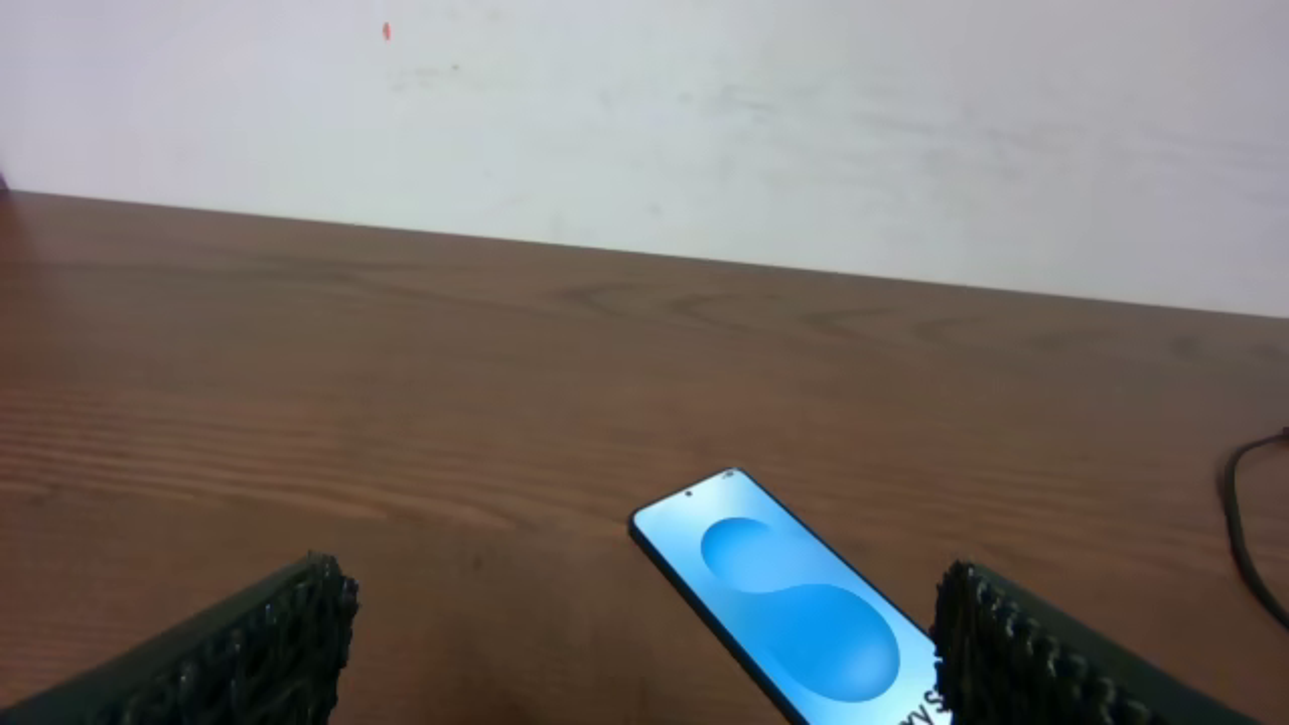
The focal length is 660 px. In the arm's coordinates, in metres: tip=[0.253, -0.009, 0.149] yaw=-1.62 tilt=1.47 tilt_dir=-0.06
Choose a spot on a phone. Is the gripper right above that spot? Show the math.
Phone: at (830, 647)
Going straight down, the gripper lands: below the picture
Offset right in the picture ≈ 0.094 m
Offset up in the picture ≈ 0.103 m
Picture right, in the arm's axes = (cos(yaw), sin(yaw)) = (cos(-1.62), sin(-1.62)) = (-0.049, -0.999)
Picture up, in the arm's axes = (-sin(yaw), cos(yaw)) = (0.999, -0.049)
Move = offset right × picture right + offset up × picture up = 0.094 × (-0.049, -0.999) + 0.103 × (0.999, -0.049) = (0.098, -0.099) m
Goal = tip + move = (0.253, -0.009) + (0.098, -0.099) = (0.351, -0.108) m
Distance to move = √(0.098² + (-0.099)²) = 0.139 m
Lined up (within 0.02 m)? 0.139 ≥ 0.02, so no
